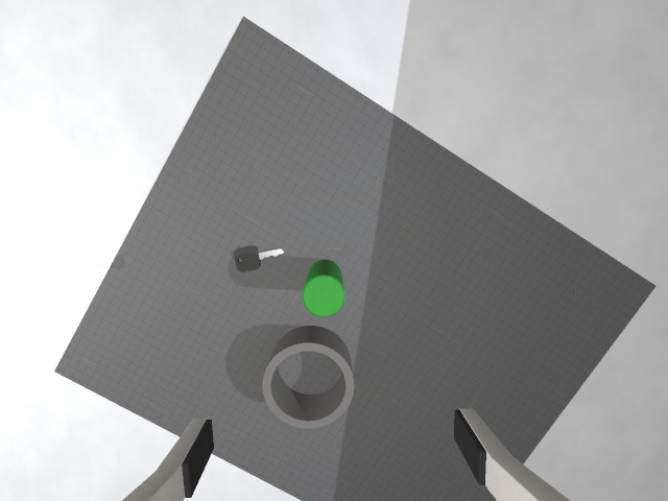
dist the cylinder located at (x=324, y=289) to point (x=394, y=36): 26.8 cm
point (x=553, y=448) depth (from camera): 41.0 cm
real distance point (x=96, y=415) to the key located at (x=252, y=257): 26.8 cm
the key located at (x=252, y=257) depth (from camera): 36.7 cm
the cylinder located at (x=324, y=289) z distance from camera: 29.0 cm
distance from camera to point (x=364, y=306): 38.0 cm
